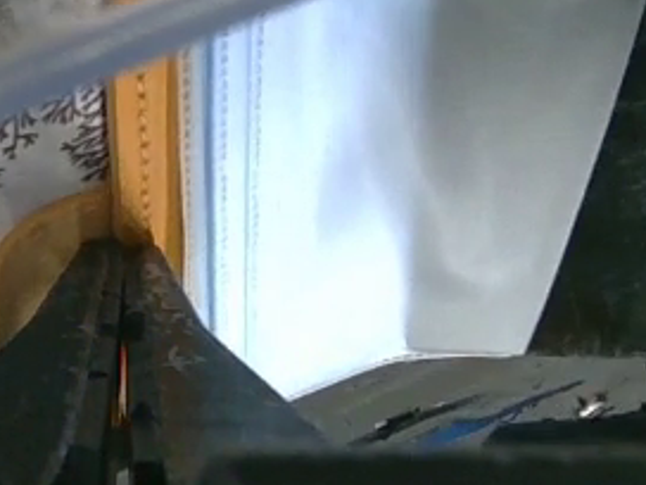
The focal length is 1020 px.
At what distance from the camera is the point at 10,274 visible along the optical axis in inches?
5.43

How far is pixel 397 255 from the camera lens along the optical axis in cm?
16.8

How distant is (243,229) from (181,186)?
1.4cm

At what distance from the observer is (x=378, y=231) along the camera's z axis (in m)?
0.161

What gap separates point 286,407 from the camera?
8.5 centimetres

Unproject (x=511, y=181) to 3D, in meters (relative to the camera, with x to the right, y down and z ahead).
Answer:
(0.027, -0.009, 0.159)

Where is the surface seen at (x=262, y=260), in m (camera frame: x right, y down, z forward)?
(-0.010, 0.003, 0.155)

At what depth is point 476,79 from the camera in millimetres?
144

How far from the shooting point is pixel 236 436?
0.268 feet

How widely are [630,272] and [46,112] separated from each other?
0.100 metres

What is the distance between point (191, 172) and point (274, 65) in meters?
0.019

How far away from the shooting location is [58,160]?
12.9 centimetres

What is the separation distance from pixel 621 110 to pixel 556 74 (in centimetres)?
1.2

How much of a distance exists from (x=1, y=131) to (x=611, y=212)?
0.309 feet

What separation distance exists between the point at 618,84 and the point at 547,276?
39mm

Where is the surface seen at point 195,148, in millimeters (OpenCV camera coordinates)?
(-17, -12, 135)

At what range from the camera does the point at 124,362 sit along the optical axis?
101 mm

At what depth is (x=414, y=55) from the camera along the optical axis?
139mm
